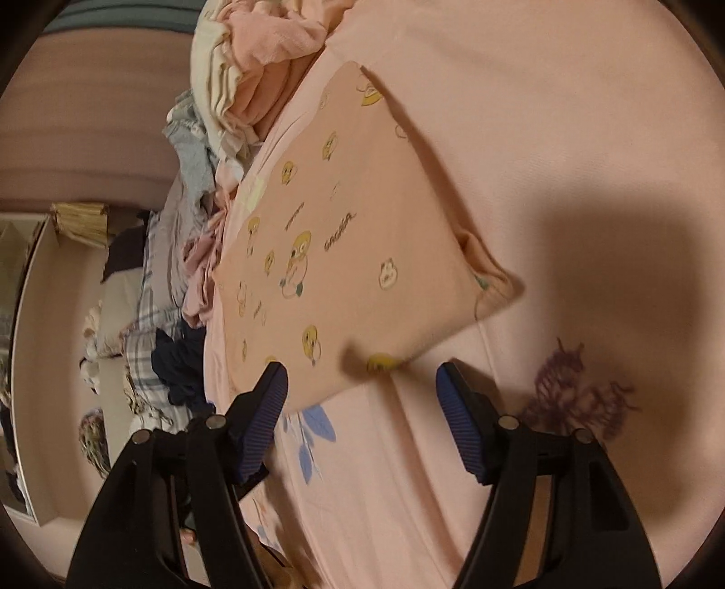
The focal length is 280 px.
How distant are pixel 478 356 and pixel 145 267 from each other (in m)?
1.342

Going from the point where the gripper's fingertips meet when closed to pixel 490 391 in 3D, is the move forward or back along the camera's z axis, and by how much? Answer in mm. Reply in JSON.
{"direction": "back", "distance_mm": 31}

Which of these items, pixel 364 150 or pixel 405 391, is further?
pixel 364 150

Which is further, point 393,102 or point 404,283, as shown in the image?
point 393,102

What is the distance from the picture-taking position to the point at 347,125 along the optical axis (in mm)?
169

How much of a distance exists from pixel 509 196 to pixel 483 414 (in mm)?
83

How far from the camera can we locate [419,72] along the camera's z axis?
0.431 ft

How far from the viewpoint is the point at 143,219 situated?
3.571 feet

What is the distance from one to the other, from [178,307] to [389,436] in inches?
37.42

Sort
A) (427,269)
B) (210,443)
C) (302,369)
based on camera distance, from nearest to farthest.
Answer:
(210,443) → (427,269) → (302,369)

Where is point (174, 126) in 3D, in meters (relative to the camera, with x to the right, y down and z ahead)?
(-0.405, -0.365, 0.409)

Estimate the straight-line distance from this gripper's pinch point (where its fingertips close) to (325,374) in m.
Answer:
0.048

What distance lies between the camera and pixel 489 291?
9.5 centimetres

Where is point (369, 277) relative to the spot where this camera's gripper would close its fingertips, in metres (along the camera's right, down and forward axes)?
(0.002, -0.046, 0.011)

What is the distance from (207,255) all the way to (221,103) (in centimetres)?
35.6

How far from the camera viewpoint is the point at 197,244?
0.520 meters

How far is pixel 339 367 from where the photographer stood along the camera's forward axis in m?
0.158

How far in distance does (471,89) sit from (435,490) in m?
0.197

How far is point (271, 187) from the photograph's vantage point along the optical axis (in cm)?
27.9

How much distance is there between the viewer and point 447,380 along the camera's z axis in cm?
10.0

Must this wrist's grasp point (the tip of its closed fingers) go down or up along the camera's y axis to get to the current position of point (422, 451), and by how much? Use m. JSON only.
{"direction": "down", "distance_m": 0.035}

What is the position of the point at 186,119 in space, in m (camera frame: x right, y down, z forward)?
(-0.352, -0.352, 0.386)

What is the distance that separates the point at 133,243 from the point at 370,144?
4.906ft

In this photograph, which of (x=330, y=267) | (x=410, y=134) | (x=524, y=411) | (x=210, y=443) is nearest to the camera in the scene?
(x=210, y=443)

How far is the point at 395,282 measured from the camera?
0.415 ft

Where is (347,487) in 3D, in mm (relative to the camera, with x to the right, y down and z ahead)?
(-11, 131, 158)

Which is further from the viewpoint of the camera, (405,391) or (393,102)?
(393,102)
